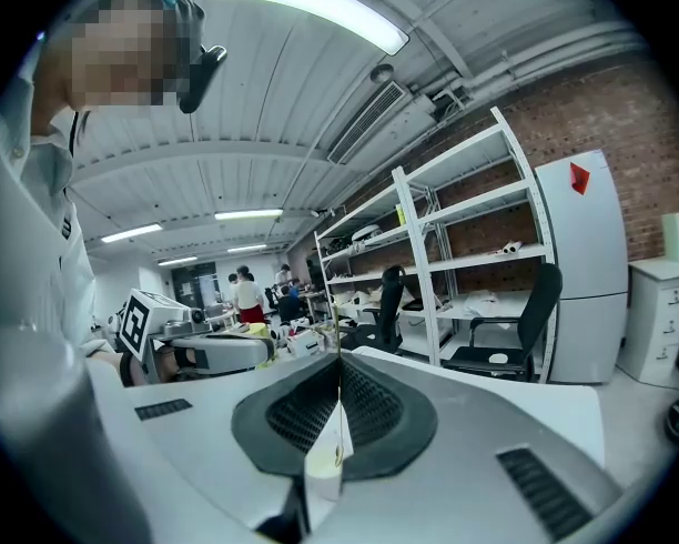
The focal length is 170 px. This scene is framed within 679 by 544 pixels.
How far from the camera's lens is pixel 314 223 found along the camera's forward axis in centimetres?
445.9

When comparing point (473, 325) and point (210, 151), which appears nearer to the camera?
point (473, 325)

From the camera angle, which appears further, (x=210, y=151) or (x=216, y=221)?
(x=216, y=221)

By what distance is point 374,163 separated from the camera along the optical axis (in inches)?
85.99

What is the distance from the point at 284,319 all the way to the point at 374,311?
258.4 centimetres

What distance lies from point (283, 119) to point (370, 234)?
69.54 inches

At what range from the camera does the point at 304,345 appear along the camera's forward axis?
2.199 metres

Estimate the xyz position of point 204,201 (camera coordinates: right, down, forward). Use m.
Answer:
(-2.521, -1.312, 2.499)

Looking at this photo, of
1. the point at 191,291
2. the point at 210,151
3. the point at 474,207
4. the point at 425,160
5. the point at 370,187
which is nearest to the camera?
the point at 474,207

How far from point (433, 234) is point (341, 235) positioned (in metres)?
1.797

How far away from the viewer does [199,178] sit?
1.885 metres

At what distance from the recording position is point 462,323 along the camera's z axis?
1658mm

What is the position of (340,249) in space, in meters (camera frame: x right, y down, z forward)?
(0.009, -0.371, 2.701)

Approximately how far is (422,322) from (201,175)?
3848mm

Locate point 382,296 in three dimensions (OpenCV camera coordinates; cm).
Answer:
(32.9, 19.3, 125.6)

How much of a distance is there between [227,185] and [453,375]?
135.04 inches

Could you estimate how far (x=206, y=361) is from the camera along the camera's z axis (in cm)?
12.9

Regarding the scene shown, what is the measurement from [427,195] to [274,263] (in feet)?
16.924

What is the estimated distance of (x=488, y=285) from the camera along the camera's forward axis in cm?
141.8

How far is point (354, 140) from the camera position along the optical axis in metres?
1.696

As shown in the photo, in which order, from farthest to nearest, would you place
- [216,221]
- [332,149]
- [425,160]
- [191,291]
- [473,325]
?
[191,291], [216,221], [332,149], [425,160], [473,325]

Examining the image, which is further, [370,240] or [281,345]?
[281,345]

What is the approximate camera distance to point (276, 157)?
5.960ft
